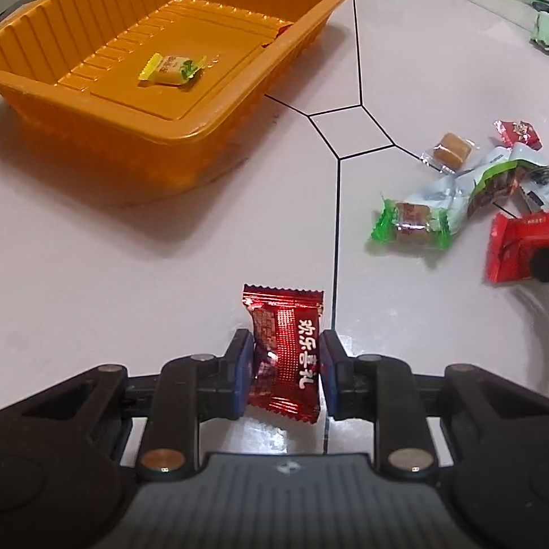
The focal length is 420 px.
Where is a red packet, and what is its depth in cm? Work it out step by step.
Position in the image: (284, 316)
Endpoints: (278, 413), (283, 289)
Size in pixels = sqrt((283 - 278)^2 + (413 - 289)^2) = 124 px
Actual size ≈ 4.9 cm
Depth = focal length * actual size / size in pixels = 420 * 4.9 / 124 = 16.6 cm
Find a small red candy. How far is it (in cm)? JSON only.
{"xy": [514, 132], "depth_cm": 28.2}
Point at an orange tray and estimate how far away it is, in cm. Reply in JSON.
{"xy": [67, 60], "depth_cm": 28.8}
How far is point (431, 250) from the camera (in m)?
0.23
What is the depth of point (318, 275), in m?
0.22
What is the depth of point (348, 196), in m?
0.25
